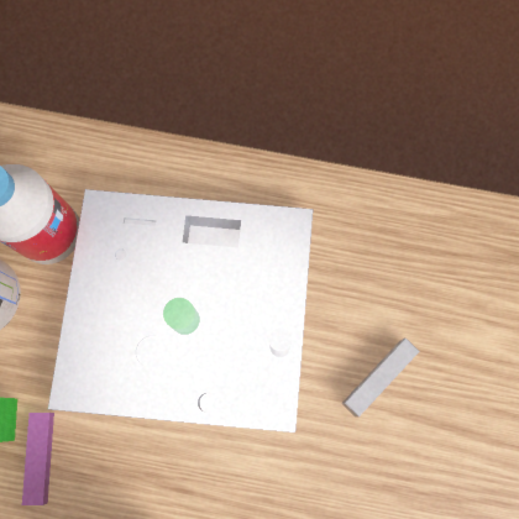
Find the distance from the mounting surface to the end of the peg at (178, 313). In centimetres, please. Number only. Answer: 4.0
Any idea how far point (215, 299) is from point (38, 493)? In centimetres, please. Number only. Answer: 21.0
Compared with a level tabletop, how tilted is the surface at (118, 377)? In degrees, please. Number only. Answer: 0
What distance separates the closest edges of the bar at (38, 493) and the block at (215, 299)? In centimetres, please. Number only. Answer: 0.7
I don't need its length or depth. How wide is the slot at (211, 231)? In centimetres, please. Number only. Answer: 2.4
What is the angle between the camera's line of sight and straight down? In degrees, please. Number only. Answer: 12
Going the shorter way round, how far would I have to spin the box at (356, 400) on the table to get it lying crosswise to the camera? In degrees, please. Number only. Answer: 45
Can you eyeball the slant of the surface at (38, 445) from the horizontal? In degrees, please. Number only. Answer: 0
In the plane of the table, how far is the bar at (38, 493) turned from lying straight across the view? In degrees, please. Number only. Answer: 90
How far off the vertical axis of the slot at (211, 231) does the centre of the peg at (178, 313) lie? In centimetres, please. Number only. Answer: 7.8
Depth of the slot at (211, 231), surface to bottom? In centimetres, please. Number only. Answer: 3.4
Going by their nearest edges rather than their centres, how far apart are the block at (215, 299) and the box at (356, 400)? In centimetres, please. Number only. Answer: 3.8
